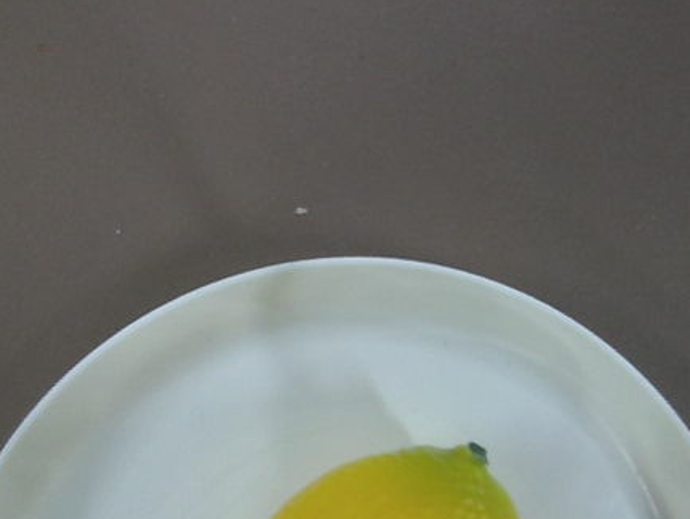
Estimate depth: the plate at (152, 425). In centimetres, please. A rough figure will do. 18cm
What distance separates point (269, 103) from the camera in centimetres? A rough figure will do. 20cm
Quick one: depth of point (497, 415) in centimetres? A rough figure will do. 19cm
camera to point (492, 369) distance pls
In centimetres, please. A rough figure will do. 19cm
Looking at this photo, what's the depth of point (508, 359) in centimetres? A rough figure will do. 18cm
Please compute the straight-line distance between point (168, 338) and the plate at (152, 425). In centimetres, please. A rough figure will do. 2cm
